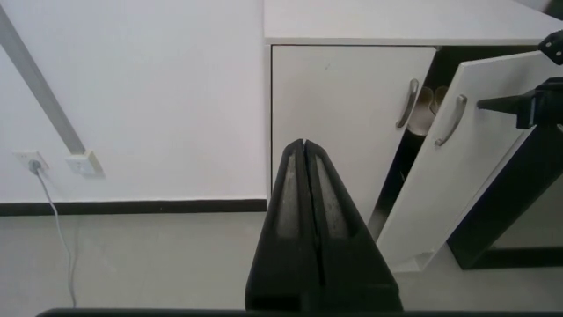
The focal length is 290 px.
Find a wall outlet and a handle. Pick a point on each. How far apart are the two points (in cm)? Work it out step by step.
Wall outlet: pixel (83, 163), depth ≈ 82.0 cm
Handle: pixel (462, 99), depth ≈ 40.2 cm
Gap across the image ≈ 82.5 cm
Depth gap = 82.0 - 40.2 = 41.8 cm
Total distance = sqrt(gap across the image^2 + depth gap^2) = sqrt(82.5^2 + 41.8^2) = 92.5 cm
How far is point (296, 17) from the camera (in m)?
0.408
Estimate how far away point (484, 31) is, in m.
0.411
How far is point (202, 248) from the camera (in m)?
0.929
